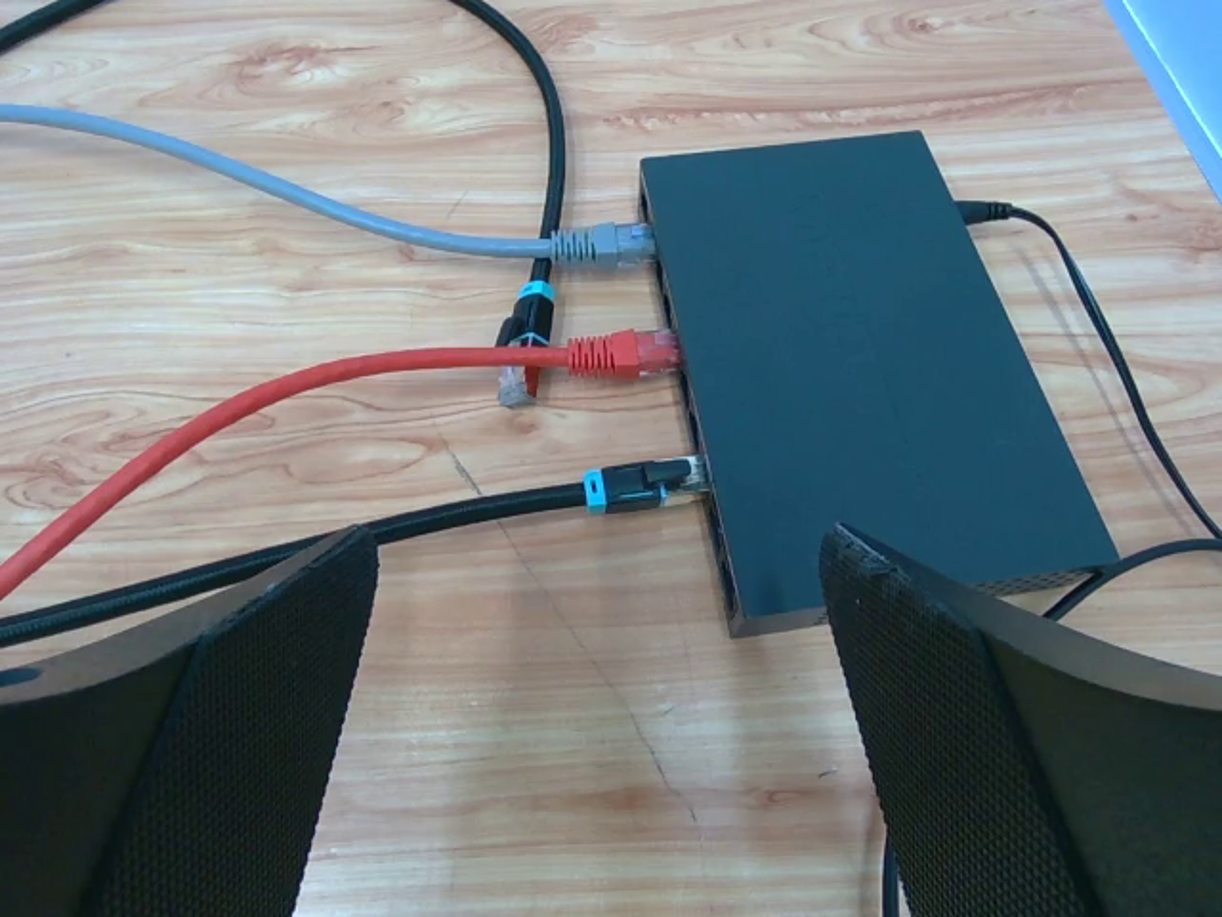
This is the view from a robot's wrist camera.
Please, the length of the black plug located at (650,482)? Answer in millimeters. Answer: Looks like 34 mm.
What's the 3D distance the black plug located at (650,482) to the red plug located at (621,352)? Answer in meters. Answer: ~0.045 m
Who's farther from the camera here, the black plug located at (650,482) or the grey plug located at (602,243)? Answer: Looks like the grey plug.
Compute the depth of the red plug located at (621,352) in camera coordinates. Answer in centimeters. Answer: Its depth is about 22.5 cm.
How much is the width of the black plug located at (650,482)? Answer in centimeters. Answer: Looks like 1.3 cm.
